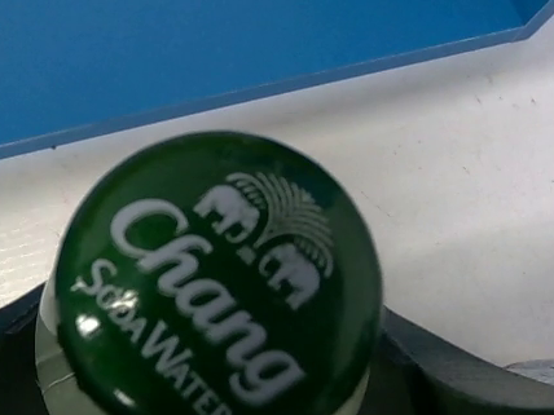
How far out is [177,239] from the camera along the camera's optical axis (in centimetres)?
8.8

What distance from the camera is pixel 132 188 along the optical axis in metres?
0.09

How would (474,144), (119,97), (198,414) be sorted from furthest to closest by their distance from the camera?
(474,144)
(119,97)
(198,414)

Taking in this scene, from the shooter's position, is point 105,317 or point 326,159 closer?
point 105,317

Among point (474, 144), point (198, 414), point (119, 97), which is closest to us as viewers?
point (198, 414)

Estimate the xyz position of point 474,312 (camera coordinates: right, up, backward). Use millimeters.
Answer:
(83, -45, -222)

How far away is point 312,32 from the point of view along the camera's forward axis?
0.785 ft

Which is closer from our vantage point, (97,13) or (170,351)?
(170,351)

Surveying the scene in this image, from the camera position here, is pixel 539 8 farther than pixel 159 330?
Yes

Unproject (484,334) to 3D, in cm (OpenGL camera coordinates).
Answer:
(8.7, -5.4, -22.0)

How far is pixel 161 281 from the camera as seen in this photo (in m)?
0.08

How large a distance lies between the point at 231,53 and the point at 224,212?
15.4cm

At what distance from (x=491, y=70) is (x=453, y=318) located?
0.413 ft

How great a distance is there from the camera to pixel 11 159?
206 mm

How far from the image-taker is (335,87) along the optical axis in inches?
9.58

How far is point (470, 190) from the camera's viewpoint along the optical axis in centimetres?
23.9

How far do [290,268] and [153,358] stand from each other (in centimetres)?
2.8

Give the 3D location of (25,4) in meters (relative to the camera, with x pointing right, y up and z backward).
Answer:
(-0.113, 0.091, -0.218)

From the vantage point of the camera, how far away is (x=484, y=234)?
234mm

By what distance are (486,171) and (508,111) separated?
3.5 cm

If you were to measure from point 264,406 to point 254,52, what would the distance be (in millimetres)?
182

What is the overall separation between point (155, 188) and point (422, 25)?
20.1cm

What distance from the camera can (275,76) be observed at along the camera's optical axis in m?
0.23
